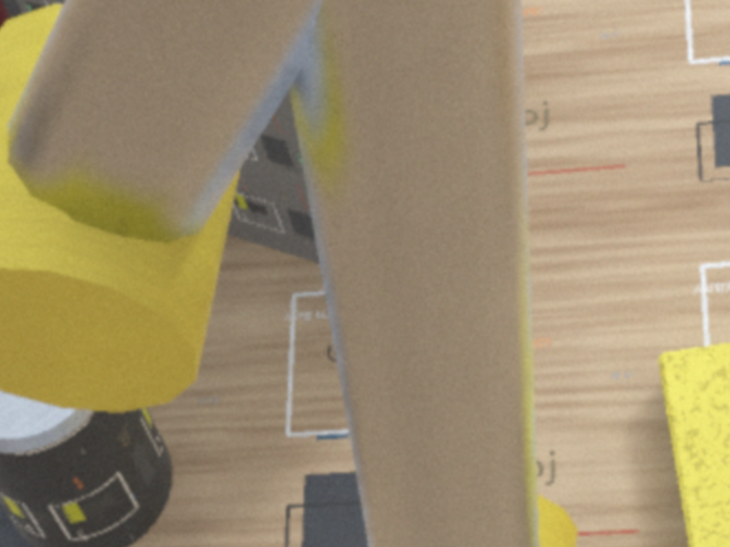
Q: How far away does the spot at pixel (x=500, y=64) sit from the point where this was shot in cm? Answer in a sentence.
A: The spot at pixel (x=500, y=64) appears at a camera distance of 51.6cm.
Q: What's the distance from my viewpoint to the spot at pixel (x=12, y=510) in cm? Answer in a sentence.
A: The spot at pixel (x=12, y=510) is at a depth of 103.0cm.
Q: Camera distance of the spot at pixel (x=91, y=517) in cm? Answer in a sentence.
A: The depth of the spot at pixel (x=91, y=517) is 102.4cm.
